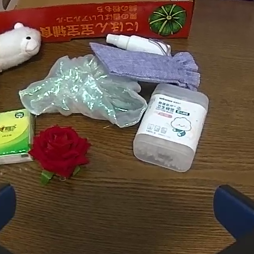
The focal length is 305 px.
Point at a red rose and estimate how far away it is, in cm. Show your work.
Pixel: (60, 147)
Opposite edges: (38, 164), (83, 138)
Size in pixels = sqrt((83 - 38)^2 + (164 - 138)^2) = 52 px
True size: about 5.5 cm
Depth = focal length * true size / size in pixels = 305 * 5.5 / 52 = 32.3 cm
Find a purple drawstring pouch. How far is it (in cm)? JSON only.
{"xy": [144, 63], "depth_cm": 33.1}
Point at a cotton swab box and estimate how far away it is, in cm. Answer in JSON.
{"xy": [171, 127], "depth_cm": 30.3}
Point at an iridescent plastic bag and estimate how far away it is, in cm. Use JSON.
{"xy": [81, 91], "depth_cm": 32.9}
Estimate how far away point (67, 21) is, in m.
0.45
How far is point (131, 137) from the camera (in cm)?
34.8
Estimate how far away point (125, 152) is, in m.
0.34
